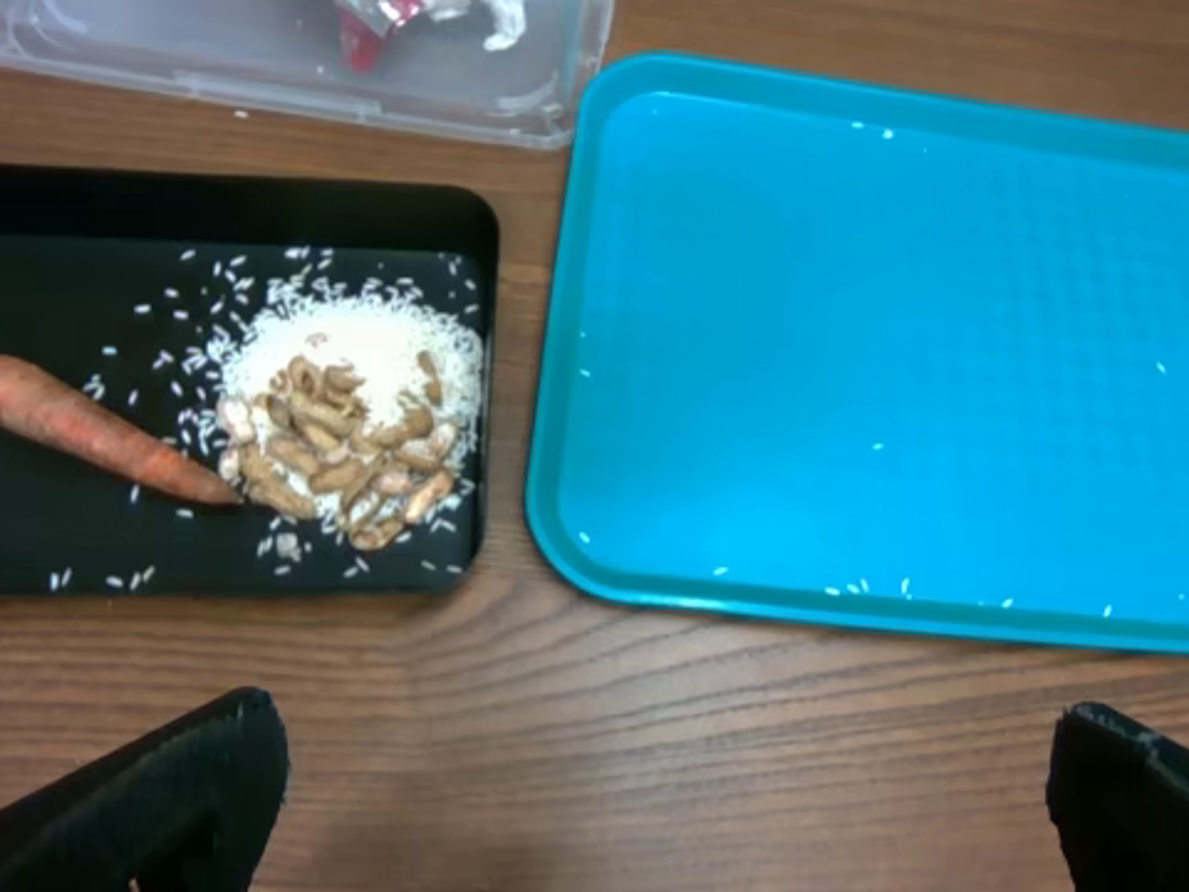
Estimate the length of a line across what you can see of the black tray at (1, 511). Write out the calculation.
Physical size ≈ 17.9 cm
Opposite edges: (187, 177), (187, 590)
Apparent size = 590 - 177 = 413 px
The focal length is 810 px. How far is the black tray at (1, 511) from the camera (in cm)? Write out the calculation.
Depth = focal length · physical size / apparent size = 810 · 17.9 / 413 = 35.1 cm
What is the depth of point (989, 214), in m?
0.449
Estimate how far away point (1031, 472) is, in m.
0.395
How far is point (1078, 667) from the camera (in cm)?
36.7
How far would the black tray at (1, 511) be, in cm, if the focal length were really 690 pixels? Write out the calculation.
Depth = focal length · physical size / apparent size = 690 · 17.9 / 413 = 29.9 cm
